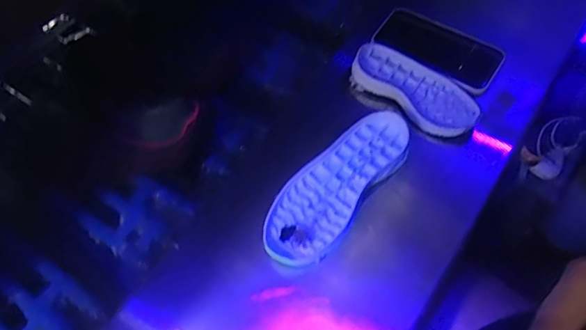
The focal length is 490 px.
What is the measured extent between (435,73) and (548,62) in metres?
0.900

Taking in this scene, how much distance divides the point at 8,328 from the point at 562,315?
52.0cm

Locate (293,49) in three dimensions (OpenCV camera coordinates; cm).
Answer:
(0.0, -16.5, 69.8)

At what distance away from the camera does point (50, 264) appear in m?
0.557

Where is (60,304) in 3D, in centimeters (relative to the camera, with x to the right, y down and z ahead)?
(-25.3, 15.2, 53.1)

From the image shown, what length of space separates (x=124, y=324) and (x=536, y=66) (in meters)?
1.252

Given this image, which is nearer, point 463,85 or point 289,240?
point 289,240

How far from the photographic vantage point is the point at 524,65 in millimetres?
1337

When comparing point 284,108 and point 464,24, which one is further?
point 464,24

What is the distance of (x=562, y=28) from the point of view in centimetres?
119.6

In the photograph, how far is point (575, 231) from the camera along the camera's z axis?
559mm

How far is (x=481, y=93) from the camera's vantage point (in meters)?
0.569

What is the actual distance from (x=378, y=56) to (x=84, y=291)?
43.7 cm

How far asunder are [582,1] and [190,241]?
39.85 inches

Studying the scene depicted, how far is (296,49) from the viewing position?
2.291ft

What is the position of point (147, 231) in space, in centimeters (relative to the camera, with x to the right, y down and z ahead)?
(-16.7, 7.6, 55.9)

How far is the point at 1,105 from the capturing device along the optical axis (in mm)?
690

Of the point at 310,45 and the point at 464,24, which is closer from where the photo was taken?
the point at 310,45

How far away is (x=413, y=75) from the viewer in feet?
1.916

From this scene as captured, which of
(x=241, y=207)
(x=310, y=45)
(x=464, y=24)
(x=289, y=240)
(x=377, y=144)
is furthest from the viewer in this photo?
(x=464, y=24)

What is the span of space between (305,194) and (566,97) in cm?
51.4

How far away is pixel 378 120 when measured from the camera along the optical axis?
550 mm

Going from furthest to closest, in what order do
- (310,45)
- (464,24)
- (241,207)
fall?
(464,24), (310,45), (241,207)
